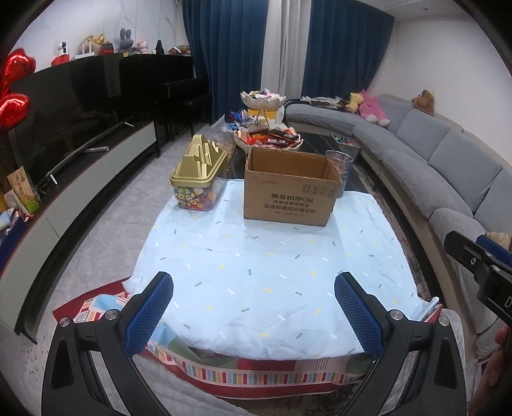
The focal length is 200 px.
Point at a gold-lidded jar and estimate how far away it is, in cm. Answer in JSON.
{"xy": [198, 185], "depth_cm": 49.1}
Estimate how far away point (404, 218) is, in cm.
111.6
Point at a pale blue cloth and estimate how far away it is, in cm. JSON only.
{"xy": [255, 292], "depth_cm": 37.4}
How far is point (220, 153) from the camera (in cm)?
59.4
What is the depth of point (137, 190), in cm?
131.9
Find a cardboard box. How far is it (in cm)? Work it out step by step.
Location: (287, 187)
Endpoints: (244, 182), (339, 192)
Span in pixels = √((339 - 244)² + (192 - 182)²) = 96 px
True span ≈ 22.9 cm
Depth = focal length × true span / span in pixels = 200 × 22.9 / 96 = 47.7 cm
